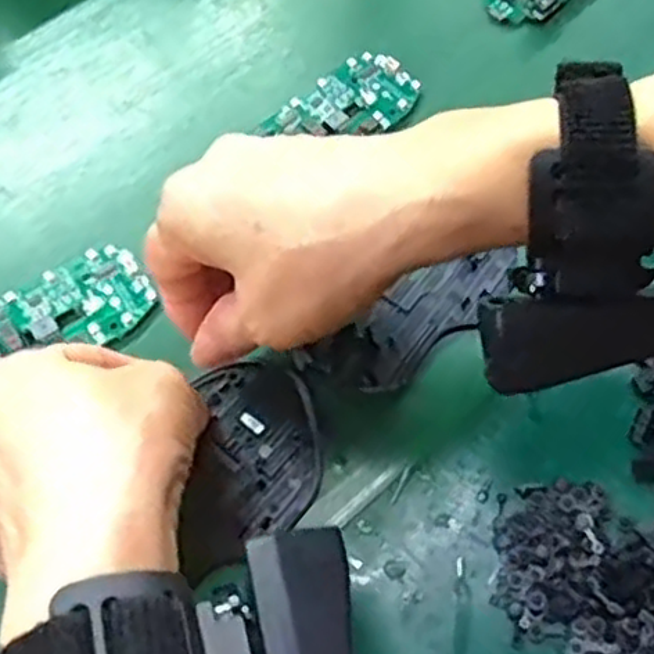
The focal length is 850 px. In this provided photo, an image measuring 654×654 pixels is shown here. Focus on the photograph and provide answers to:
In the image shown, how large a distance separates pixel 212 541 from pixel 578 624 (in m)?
0.135

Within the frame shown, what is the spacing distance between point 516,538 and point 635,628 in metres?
0.050

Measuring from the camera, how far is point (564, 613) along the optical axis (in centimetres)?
29.5

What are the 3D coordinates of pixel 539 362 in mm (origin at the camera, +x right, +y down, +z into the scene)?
(66, 11, 259)

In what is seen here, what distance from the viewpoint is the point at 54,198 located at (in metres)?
0.410

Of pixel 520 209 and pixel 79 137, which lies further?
pixel 79 137

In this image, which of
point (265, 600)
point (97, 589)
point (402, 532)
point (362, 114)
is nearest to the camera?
point (97, 589)

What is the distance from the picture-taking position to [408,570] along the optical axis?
0.310 metres

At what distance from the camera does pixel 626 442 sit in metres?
0.317

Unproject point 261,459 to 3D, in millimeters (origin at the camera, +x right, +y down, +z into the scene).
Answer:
(-23, 50, 341)

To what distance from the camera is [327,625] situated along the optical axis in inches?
9.63

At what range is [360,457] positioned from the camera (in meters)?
0.338

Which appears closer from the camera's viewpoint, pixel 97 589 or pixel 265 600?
pixel 97 589

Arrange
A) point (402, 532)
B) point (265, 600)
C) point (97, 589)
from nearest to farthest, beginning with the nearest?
1. point (97, 589)
2. point (265, 600)
3. point (402, 532)

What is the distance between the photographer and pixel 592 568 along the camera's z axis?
29.6 centimetres

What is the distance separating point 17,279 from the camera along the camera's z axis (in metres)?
0.390

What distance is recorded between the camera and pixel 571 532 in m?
0.304

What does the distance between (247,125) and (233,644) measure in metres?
0.252

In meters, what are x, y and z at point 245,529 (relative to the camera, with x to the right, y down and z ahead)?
(-0.028, 0.074, 0.329)

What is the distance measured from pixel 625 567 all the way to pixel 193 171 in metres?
0.200

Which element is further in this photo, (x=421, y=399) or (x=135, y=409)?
(x=421, y=399)

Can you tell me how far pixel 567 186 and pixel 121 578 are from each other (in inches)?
5.81

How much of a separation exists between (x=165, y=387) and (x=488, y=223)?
11.3 cm
